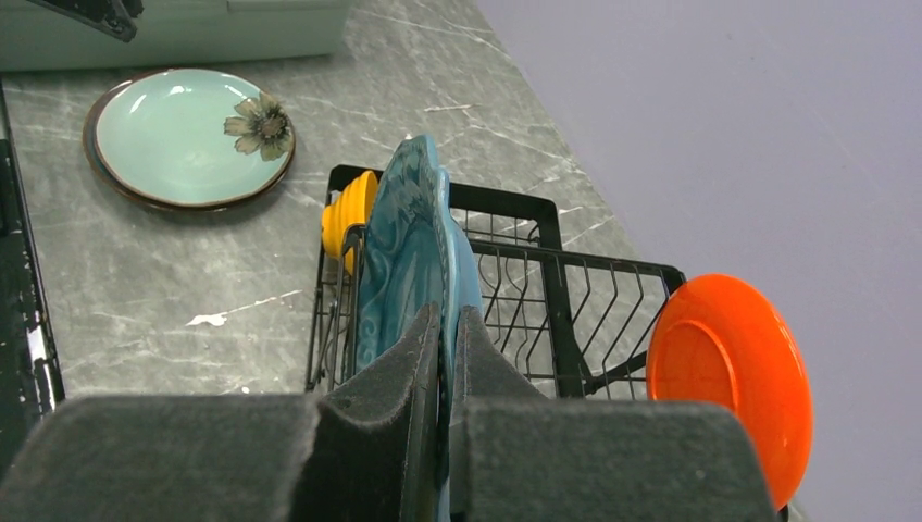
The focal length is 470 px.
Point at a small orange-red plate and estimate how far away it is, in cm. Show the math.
Pixel: (724, 359)
Opposite edges: (663, 309), (811, 437)
Size in pixels = √((811 - 663)² + (437 - 309)²) = 196 px
True size ≈ 12.2 cm
Distance from the camera = focal length · true size / size in pixels = 470 · 12.2 / 196 = 29.3 cm
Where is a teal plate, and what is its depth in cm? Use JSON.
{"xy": [190, 133], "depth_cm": 54.5}
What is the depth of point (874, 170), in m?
0.469
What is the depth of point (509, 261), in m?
0.638
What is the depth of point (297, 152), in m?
0.605
